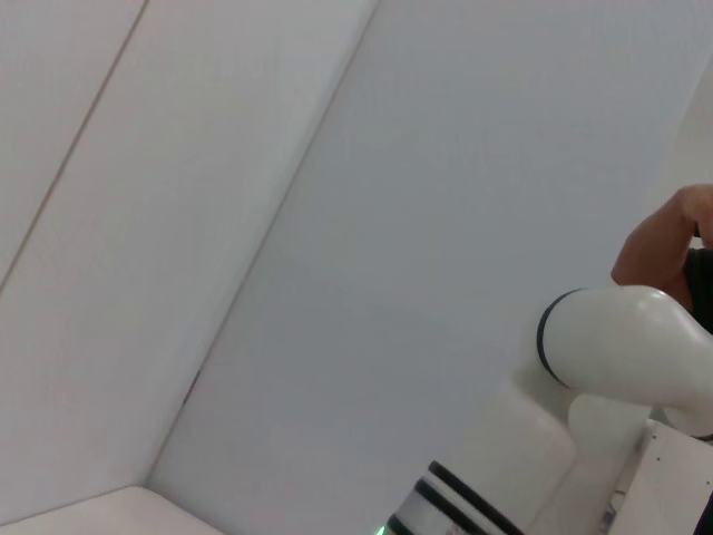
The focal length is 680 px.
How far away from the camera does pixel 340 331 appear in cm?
78.5

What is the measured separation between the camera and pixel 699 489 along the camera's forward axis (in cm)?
151.7

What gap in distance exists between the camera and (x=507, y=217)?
76.7 centimetres

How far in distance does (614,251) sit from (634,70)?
0.204 m

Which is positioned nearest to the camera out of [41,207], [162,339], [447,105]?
[41,207]

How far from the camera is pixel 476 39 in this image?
79.5 cm

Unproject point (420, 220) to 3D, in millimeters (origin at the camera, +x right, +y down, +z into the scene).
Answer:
(82, -59, 783)

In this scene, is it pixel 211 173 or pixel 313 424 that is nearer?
pixel 211 173

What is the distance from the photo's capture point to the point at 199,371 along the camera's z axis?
2.651ft

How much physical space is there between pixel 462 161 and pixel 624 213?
0.185 m

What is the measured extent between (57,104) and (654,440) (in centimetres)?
151.6

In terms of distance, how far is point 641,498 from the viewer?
5.069 ft

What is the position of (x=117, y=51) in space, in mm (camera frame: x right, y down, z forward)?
(-152, -144, 450)

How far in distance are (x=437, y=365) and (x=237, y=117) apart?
13.59 inches

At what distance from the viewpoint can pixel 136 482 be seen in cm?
78.2

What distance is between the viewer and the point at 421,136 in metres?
0.794

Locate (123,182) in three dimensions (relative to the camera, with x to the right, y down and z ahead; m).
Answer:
(-0.171, -0.067, 0.516)

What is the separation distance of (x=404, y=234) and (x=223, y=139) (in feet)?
0.822

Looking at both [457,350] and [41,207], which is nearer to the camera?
[41,207]

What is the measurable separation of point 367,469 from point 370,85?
44.8 centimetres

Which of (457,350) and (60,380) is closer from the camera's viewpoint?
(60,380)

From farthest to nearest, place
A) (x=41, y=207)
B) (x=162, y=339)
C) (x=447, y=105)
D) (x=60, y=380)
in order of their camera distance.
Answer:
(x=447, y=105) > (x=162, y=339) > (x=60, y=380) > (x=41, y=207)

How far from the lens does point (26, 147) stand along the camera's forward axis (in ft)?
1.354
